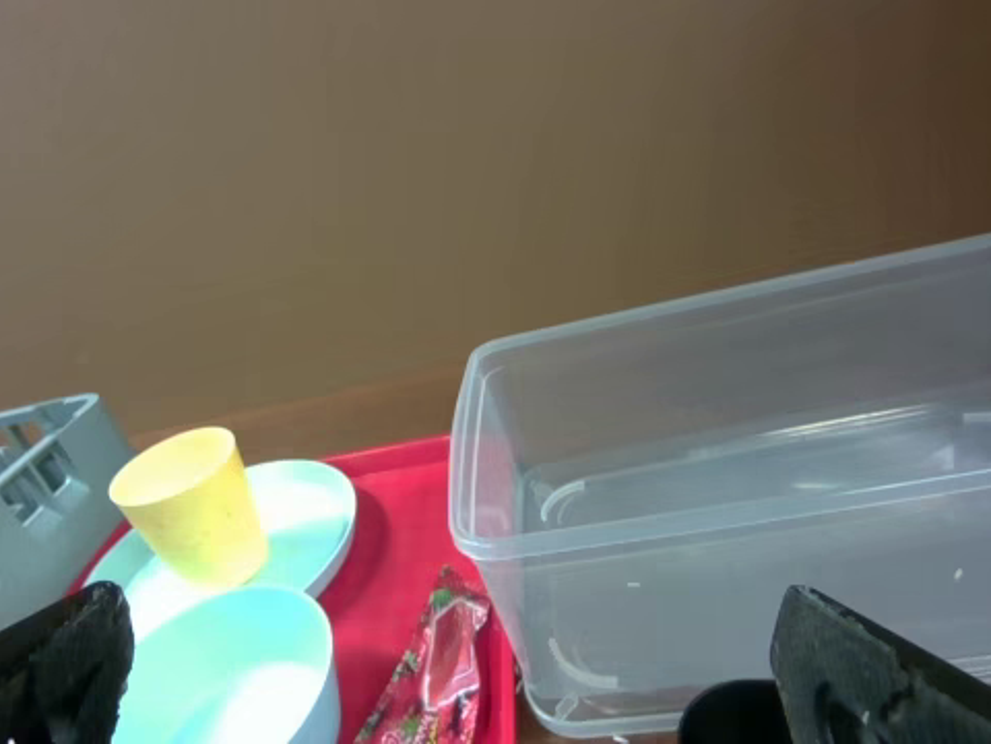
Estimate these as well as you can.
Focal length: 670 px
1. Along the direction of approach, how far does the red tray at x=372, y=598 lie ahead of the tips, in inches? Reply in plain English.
Moving straight along its axis, the tool tip reaches the level of the red tray at x=372, y=598 after 8.6 in.
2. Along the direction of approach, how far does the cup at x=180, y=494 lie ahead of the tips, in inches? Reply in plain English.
Moving straight along its axis, the tool tip reaches the level of the cup at x=180, y=494 after 9.1 in.
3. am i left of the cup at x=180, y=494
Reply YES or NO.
NO
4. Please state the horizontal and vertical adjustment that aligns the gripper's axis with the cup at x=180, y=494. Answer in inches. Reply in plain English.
The alignment correction needed for the cup at x=180, y=494 in the tool frame is 5.9 in left and 5.6 in down.
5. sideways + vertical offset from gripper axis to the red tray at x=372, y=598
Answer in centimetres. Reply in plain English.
The in-plane displacement from the gripper axis to the red tray at x=372, y=598 amounts to 4.6 cm left and 20.2 cm down.
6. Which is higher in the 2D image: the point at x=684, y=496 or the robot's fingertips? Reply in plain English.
In the 2D image, the point at x=684, y=496 appears higher than the robot's fingertips.
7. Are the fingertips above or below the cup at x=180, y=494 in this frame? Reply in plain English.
The fingertips appear below the cup at x=180, y=494 in the frame.
